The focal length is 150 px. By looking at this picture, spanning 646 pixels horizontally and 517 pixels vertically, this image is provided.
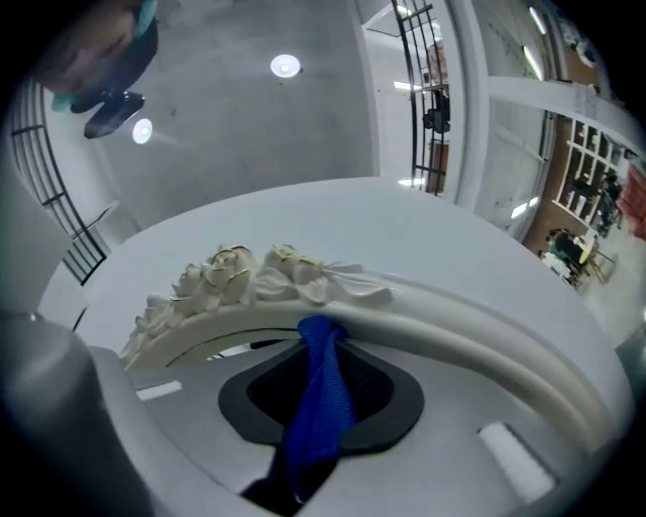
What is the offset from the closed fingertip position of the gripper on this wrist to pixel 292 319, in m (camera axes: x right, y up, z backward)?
(-0.018, 0.004, -0.015)

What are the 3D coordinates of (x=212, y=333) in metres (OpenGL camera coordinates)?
(-0.109, -0.072, -0.124)

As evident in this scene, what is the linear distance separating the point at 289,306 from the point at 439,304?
0.11 m

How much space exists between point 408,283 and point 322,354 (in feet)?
0.27

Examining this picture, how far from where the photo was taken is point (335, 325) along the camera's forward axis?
109 mm

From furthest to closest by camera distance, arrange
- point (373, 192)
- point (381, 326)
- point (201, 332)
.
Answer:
1. point (373, 192)
2. point (201, 332)
3. point (381, 326)

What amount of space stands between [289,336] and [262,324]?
0.03m

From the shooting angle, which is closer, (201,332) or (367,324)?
(367,324)

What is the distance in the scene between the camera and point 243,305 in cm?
12.1

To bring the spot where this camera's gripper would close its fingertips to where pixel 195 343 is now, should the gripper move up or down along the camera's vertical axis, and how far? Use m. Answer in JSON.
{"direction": "down", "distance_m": 0.033}

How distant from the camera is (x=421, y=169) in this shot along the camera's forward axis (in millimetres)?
2213

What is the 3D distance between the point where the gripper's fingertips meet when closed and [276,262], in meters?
0.07

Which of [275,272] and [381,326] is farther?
[275,272]

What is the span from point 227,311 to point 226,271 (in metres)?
0.04

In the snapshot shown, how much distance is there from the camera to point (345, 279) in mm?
116

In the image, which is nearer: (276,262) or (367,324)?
(367,324)

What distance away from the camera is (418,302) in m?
0.09

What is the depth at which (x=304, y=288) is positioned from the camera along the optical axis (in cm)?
11.7

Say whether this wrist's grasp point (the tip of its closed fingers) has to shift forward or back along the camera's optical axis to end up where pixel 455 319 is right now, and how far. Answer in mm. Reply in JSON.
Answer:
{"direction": "back", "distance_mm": 29}

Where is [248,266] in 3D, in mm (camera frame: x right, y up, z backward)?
(-68, -5, -133)

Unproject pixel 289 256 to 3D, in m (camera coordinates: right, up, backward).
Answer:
(-0.028, 0.003, -0.128)

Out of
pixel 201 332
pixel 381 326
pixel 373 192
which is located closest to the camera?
pixel 381 326

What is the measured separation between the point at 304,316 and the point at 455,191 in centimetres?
254.2

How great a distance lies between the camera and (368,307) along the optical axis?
0.328 ft

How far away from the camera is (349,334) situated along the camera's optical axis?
0.388ft

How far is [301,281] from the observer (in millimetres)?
119
